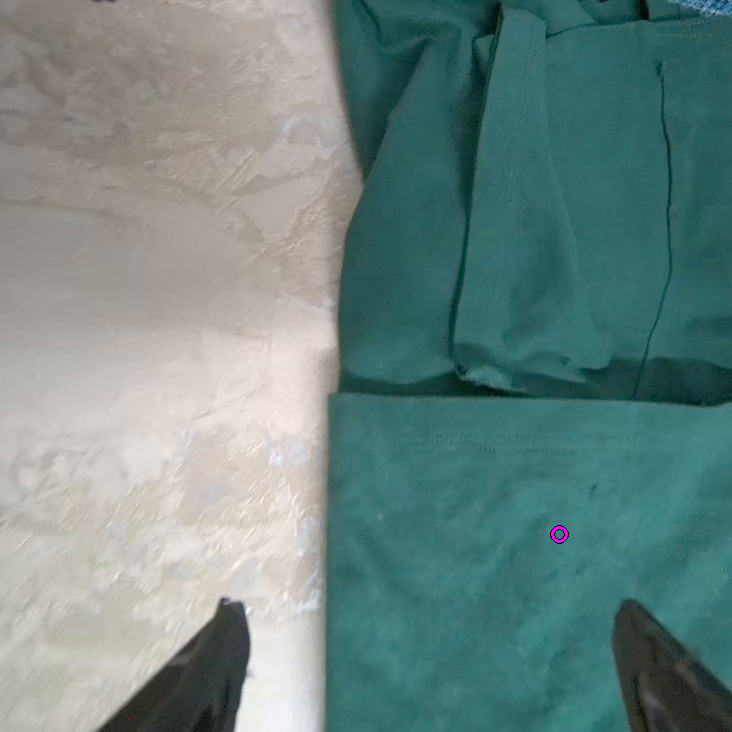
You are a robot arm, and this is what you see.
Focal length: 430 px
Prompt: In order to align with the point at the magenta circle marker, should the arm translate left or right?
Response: My answer: right.

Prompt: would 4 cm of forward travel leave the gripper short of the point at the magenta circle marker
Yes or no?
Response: Yes

